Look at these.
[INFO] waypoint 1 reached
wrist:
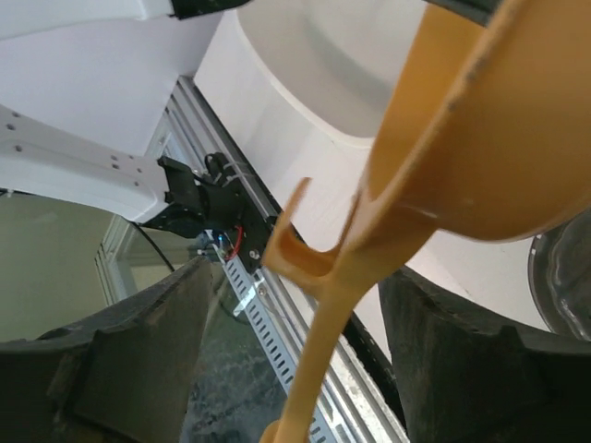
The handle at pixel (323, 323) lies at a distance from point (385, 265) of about 32 millimetres.
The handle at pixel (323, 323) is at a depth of 101 millimetres.
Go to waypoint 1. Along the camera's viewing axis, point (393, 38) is 372 millimetres out.
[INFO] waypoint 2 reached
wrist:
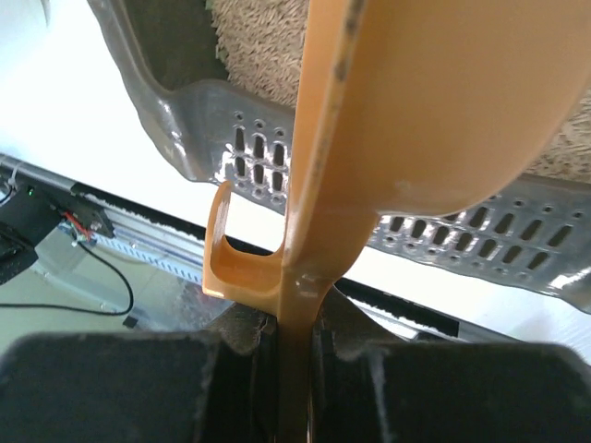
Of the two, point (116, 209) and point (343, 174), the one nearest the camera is point (343, 174).
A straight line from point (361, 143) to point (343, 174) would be 7 millimetres long.
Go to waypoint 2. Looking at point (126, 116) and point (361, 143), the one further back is point (126, 116).
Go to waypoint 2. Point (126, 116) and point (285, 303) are 276 millimetres apart.
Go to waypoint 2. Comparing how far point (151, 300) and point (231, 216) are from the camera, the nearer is point (231, 216).
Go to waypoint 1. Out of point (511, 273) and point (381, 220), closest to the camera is point (381, 220).
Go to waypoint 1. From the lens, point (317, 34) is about 442 millimetres away.
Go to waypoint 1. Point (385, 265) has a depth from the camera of 78 millimetres.
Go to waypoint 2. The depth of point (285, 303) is 89 millimetres.
